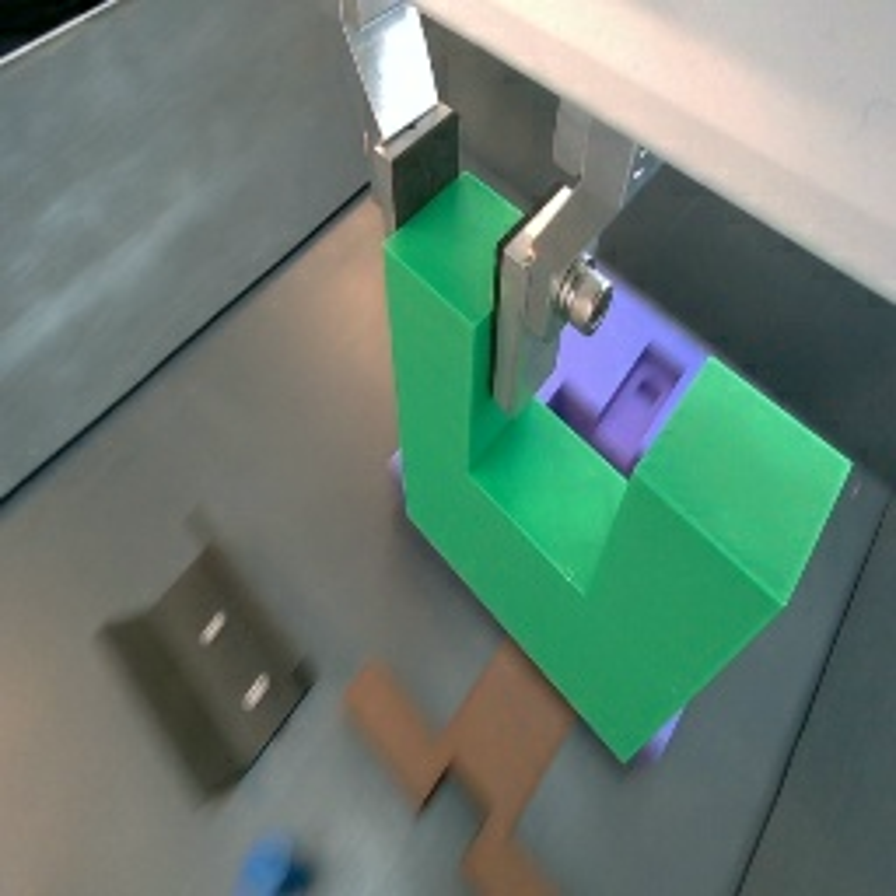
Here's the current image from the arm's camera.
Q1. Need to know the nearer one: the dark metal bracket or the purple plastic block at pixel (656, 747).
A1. the purple plastic block

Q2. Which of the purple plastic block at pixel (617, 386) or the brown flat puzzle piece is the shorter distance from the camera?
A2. the brown flat puzzle piece

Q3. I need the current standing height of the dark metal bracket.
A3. 3.2 cm

